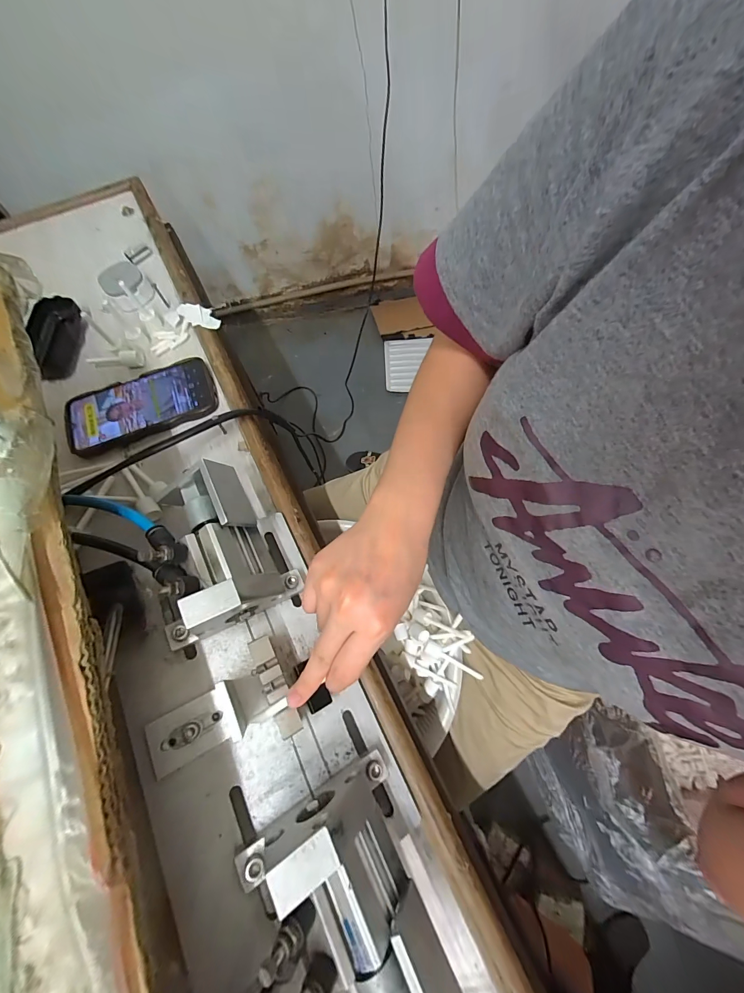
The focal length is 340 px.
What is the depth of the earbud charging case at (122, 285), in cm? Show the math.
Edge pixels: (109, 266), (145, 308)
Physical span across the line of sight ≈ 7.3 cm
Apparent span = √((145 - 109)² + (308 - 266)²) = 55 px
Distance from the camera = focal length × physical span / apparent span = 340 × 7.3 / 55 = 45.1 cm
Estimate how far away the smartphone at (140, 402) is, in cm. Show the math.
Edge pixels: (66, 434), (214, 383)
Physical span across the line of sight ≈ 18.5 cm
Apparent span = √((214 - 66)² + (434 - 383)²) = 157 px
Distance from the camera = focal length × physical span / apparent span = 340 × 18.5 / 157 = 40.1 cm
